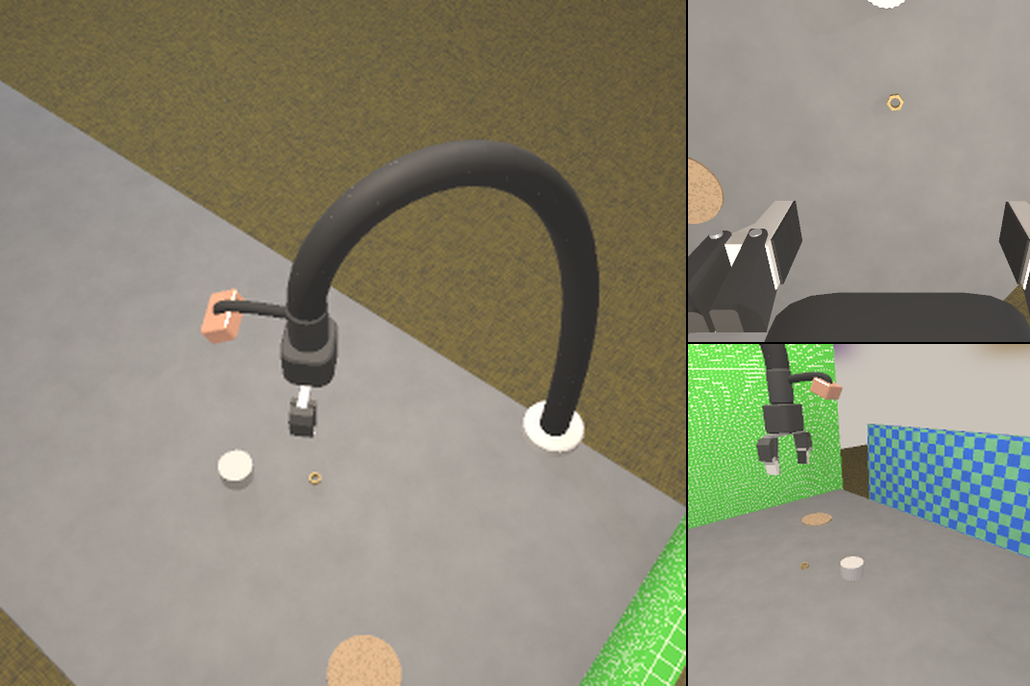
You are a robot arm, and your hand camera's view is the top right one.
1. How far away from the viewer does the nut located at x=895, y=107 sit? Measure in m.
Approximately 0.358 m.
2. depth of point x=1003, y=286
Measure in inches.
Approximately 18.1 in.
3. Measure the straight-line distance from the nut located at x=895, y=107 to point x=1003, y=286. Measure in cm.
Approximately 32.0 cm.
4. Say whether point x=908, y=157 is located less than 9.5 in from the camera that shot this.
No.
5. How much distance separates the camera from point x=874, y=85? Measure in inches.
Approximately 14.0 in.
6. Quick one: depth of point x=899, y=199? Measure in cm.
Approximately 41.1 cm.
